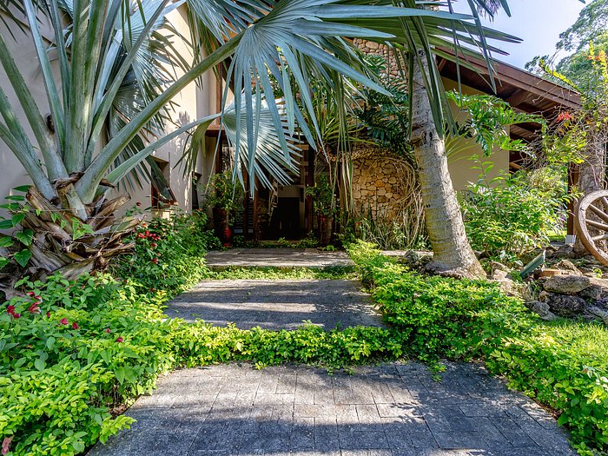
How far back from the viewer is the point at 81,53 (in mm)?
2447

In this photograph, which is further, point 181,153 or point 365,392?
point 181,153

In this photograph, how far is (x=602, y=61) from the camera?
472 cm

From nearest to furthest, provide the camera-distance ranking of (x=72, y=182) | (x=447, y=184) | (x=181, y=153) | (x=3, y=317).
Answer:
(x=3, y=317), (x=72, y=182), (x=447, y=184), (x=181, y=153)

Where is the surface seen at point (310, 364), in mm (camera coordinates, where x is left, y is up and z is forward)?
(-55, -1060, 2513)

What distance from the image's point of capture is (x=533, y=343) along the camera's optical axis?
81.1 inches

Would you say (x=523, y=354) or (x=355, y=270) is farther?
(x=355, y=270)

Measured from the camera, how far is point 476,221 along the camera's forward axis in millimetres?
4563

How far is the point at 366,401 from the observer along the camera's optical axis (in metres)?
2.02

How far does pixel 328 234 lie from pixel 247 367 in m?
5.38

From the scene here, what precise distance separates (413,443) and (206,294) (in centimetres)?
318

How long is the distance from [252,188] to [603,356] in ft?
9.41

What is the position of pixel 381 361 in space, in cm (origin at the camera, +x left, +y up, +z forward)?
(-62, -107, 255)

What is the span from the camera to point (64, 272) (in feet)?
8.30

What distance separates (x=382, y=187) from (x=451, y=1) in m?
5.81

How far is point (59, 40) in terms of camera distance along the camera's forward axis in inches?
104

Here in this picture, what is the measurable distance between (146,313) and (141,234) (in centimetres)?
160

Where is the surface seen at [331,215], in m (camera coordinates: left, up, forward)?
(-0.64, 0.28, 7.46)

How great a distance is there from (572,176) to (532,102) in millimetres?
1669

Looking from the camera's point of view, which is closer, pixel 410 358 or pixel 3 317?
pixel 3 317

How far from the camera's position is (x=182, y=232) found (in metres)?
5.10

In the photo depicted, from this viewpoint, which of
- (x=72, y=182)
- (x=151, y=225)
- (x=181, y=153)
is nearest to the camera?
(x=72, y=182)

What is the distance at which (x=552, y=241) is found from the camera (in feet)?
27.7
